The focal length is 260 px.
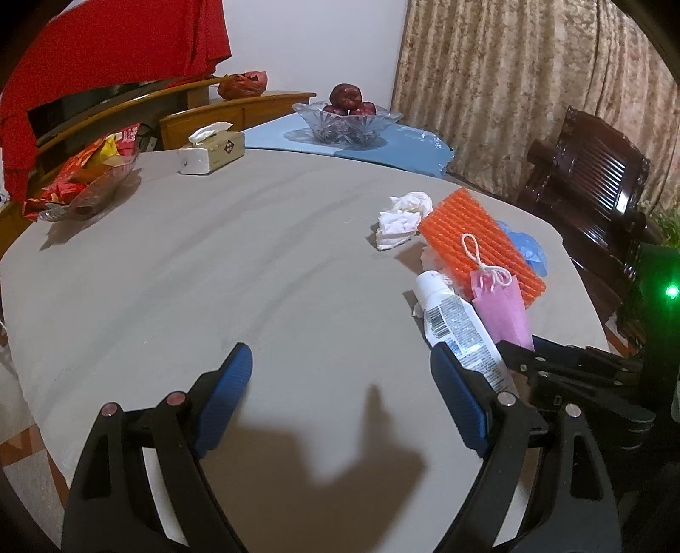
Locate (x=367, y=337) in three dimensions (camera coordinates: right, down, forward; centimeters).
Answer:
(1.9, 4.3, 19.2)

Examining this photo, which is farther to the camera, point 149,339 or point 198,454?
point 149,339

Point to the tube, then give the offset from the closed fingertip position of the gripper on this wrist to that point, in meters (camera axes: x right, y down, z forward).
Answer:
(454, 323), offset (0.083, -0.003, 0.048)

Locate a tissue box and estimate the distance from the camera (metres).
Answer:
(211, 146), 0.377 metres

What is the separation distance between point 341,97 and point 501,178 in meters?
1.79

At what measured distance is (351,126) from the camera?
0.49 meters

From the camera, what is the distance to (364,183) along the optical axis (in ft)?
1.29

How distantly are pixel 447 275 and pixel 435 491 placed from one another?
0.566ft

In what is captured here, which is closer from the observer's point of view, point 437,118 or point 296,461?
point 296,461

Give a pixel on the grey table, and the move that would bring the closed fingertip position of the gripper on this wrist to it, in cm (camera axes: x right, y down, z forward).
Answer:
[212,277], offset (-12.0, -3.7, 9.2)

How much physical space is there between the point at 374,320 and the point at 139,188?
497 mm

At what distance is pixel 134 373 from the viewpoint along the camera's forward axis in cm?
14.2

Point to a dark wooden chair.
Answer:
(595, 179)

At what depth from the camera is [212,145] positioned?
38.1cm

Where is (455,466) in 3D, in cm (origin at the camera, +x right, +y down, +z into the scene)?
(7.1, 11.7, 12.1)

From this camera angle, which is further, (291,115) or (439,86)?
(439,86)

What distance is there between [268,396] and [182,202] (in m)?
0.32

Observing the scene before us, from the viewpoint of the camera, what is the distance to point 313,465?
12.2cm

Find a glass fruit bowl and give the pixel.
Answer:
[347,121]

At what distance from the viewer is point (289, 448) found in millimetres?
128

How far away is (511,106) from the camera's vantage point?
4.345 ft

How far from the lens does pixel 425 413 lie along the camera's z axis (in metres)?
0.15
